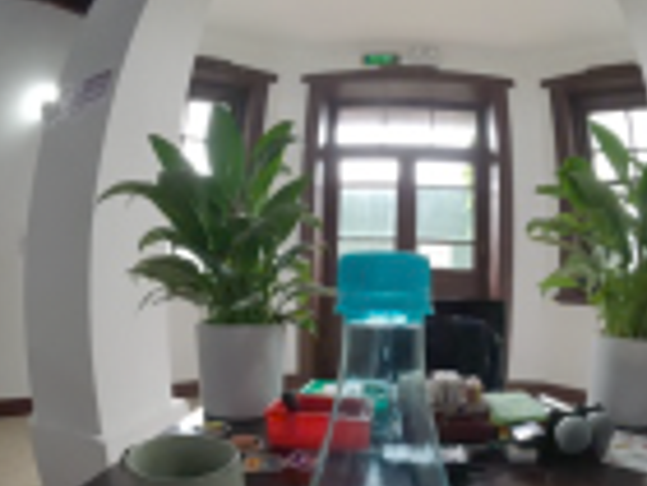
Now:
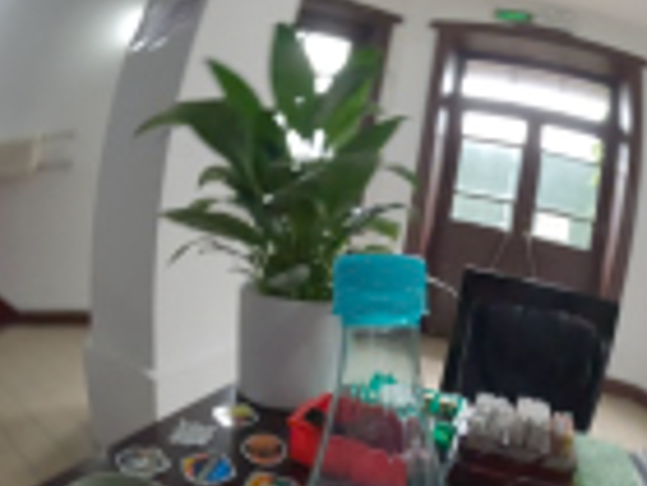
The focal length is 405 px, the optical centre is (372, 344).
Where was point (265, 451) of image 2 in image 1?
[247, 445]
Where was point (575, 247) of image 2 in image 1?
[459, 269]
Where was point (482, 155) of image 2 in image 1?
[361, 198]
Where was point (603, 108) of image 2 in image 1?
[471, 134]
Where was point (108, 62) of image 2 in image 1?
[12, 142]
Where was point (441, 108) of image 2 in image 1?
[318, 160]
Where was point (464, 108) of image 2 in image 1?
[339, 157]
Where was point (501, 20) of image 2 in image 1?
[370, 65]
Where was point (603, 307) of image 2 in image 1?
[493, 307]
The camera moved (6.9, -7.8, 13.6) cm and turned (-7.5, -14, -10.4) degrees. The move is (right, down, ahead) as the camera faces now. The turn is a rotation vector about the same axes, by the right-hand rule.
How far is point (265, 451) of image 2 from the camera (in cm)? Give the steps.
Same point in image 1: (247, 445)
Lens distortion: too large to triangulate
Depth by eye ≈ 44.8 cm
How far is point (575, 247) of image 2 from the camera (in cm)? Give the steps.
Same point in image 1: (459, 269)
Lens distortion: too large to triangulate
Depth by eye ≈ 304.8 cm
